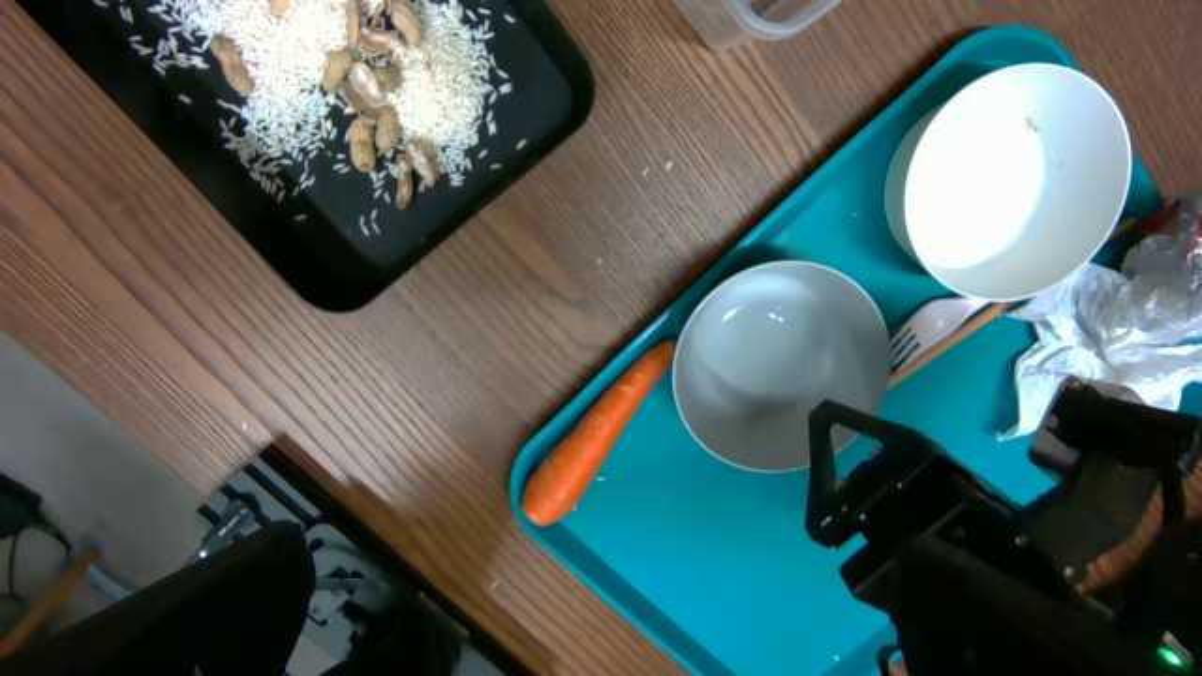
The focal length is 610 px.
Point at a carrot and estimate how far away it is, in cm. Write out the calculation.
Location: (560, 479)
Endpoints: (529, 520), (671, 343)
Apparent size = √((671 - 529)² + (520 - 343)²) = 227 px
Actual size ≈ 13.5 cm
Distance = focal length × actual size / apparent size = 610 × 13.5 / 227 = 36.3 cm
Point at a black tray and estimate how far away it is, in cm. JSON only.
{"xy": [340, 263], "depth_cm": 34.3}
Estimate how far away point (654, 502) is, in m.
0.395
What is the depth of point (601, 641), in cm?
42.3
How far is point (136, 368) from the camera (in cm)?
35.2
